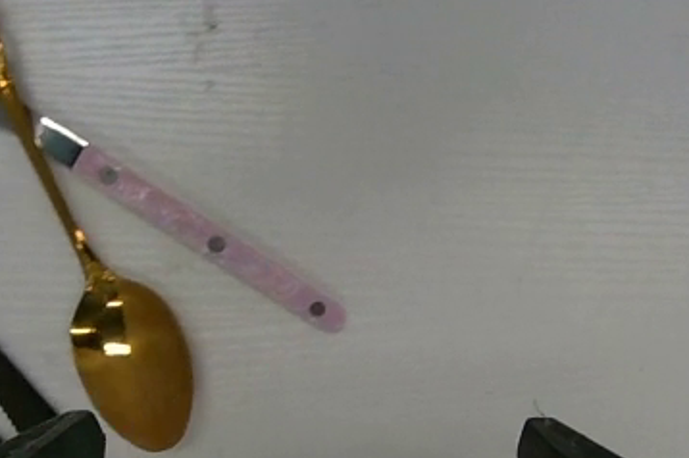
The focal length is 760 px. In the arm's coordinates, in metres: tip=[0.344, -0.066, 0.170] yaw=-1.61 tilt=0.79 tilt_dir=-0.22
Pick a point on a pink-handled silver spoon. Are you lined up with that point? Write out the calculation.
Pink-handled silver spoon: pixel (185, 226)
Spot straight below the gripper: (258, 346)
Offset right in the image ~ -0.027 m
Offset up in the image ~ 0.046 m
Image right, in the arm's axes = (cos(yaw), sin(yaw)) = (cos(-1.61), sin(-1.61)) = (-0.039, -0.999)
Image up, in the arm's axes = (-sin(yaw), cos(yaw)) = (0.999, -0.039)
Move = offset right * image right + offset up * image up = -0.027 * (-0.039, -0.999) + 0.046 * (0.999, -0.039) = (0.047, 0.025) m
New position = tip + move = (0.344, -0.066) + (0.047, 0.025) = (0.391, -0.041) m
Length of the move = sqrt(0.047**2 + 0.025**2) = 0.053 m
Lined up (within 0.02 m)? 0.053 >= 0.02, so no
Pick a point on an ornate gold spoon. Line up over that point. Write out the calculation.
Ornate gold spoon: pixel (126, 364)
Spot straight below the gripper: (258, 346)
Offset right in the image ~ -0.049 m
Offset up in the image ~ -0.004 m
Image right, in the arm's axes = (cos(yaw), sin(yaw)) = (cos(-1.61), sin(-1.61)) = (-0.039, -0.999)
Image up, in the arm's axes = (-sin(yaw), cos(yaw)) = (0.999, -0.039)
Move = offset right * image right + offset up * image up = -0.049 * (-0.039, -0.999) + (-0.004) * (0.999, -0.039) = (-0.002, 0.049) m
New position = tip + move = (0.344, -0.066) + (-0.002, 0.049) = (0.342, -0.017) m
Length of the move = sqrt((-0.002)**2 + 0.049**2) = 0.049 m
Lined up before moving (within 0.02 m)? 0.049 >= 0.02, so no
